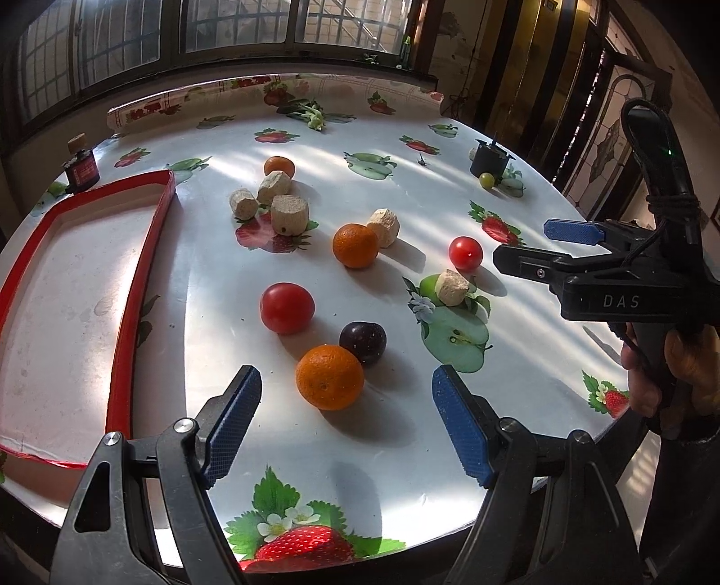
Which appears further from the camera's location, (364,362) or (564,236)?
(564,236)

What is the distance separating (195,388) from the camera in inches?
5.55

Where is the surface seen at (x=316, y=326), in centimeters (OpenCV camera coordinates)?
(-1.9, 2.1, 18.2)

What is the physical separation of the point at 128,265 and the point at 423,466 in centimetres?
27.0

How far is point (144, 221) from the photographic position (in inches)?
8.87

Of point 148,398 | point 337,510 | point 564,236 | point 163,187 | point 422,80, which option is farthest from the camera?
point 422,80

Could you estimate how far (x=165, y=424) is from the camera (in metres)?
0.12

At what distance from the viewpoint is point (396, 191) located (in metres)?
0.32

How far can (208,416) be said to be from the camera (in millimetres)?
75

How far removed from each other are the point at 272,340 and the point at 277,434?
6.0 centimetres

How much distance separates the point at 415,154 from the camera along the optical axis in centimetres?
41.7

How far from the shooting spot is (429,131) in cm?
55.2

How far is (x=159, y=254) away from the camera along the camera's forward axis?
20.3 cm

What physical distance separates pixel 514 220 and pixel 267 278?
336 millimetres

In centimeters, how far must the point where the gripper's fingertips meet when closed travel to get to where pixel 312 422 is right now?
4.1

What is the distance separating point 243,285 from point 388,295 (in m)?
0.11

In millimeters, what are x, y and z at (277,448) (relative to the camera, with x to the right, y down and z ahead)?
(-36, 82, 129)

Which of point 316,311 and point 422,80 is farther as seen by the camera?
point 422,80

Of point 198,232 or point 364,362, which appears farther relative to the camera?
point 198,232

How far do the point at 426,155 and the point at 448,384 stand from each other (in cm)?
44.7

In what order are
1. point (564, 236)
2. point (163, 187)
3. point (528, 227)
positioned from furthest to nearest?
point (528, 227), point (163, 187), point (564, 236)

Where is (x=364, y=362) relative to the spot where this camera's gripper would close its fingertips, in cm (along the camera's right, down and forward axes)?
(1.1, 0.4, 2.6)

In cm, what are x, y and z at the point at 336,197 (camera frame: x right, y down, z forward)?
(-0.9, -10.5, 28.6)

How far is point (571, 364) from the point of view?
0.18 m

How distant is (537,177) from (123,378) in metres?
0.60

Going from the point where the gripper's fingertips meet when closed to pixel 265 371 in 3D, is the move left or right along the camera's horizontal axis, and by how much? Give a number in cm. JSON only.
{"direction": "left", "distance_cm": 4.7}

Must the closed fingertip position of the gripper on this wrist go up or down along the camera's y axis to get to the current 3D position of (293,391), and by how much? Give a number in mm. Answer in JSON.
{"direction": "down", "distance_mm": 21}
